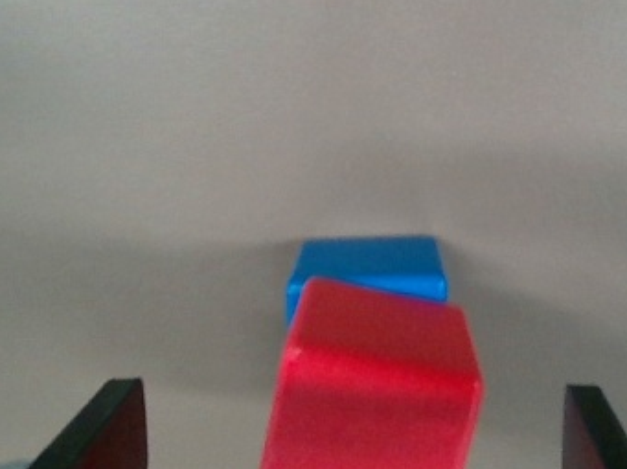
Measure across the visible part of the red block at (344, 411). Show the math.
Real size ≈ 4.9 cm
Endpoints: (275, 397), (473, 437)
Size in the image = sqrt((473 - 275)^2 + (437 - 397)^2) = 202 px
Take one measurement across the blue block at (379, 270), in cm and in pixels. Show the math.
Real size ≈ 5.2 cm
Endpoints: (286, 286), (442, 260)
Size in the image = sqrt((442 - 286)^2 + (286 - 260)^2) = 158 px
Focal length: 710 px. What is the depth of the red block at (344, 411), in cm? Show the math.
Depth = focal length * real size / size in the image = 710 * 4.9 / 202 = 17.2 cm
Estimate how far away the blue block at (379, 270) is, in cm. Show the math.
Depth = focal length * real size / size in the image = 710 * 5.2 / 158 = 23.4 cm
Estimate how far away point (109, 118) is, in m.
0.253
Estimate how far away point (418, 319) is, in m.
0.202
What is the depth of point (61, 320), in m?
0.262
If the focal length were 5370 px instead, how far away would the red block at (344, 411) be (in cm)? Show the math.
Depth = focal length * real size / size in the image = 5370 * 4.9 / 202 = 130.3 cm
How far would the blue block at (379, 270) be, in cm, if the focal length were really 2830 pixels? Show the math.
Depth = focal length * real size / size in the image = 2830 * 5.2 / 158 = 93.1 cm
